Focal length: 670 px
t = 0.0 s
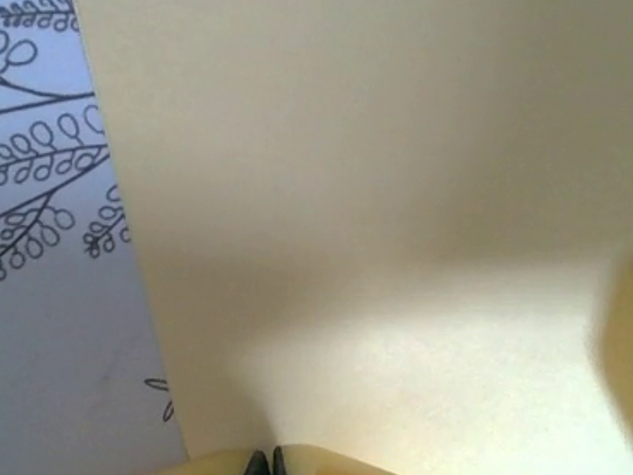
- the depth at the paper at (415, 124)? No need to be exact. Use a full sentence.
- The paper at (415, 124) lies at roughly 10cm from the camera.
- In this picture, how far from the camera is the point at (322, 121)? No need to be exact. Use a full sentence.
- From the viewpoint of this photo, the point at (322, 121) is 9cm away.
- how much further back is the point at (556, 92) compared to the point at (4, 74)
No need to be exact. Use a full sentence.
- The extra depth of the point at (556, 92) over the point at (4, 74) is 4cm.
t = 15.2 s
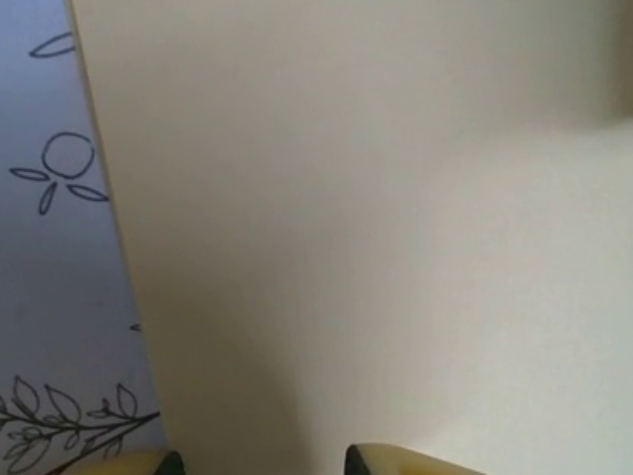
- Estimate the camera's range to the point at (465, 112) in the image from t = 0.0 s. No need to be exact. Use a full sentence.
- The distance from the camera to the point at (465, 112) in the image from t = 0.0 s is 10cm.
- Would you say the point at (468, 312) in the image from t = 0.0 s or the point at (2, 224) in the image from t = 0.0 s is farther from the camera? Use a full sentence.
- Of the point at (468, 312) in the image from t = 0.0 s and the point at (2, 224) in the image from t = 0.0 s, the one with the larger depth is the point at (468, 312) in the image from t = 0.0 s.
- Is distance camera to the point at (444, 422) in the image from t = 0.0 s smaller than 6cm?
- No.
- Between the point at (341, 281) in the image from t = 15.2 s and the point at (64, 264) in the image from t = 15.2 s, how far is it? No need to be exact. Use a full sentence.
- The 3D distance between the point at (64, 264) in the image from t = 15.2 s and the point at (341, 281) in the image from t = 15.2 s comes to 4cm.
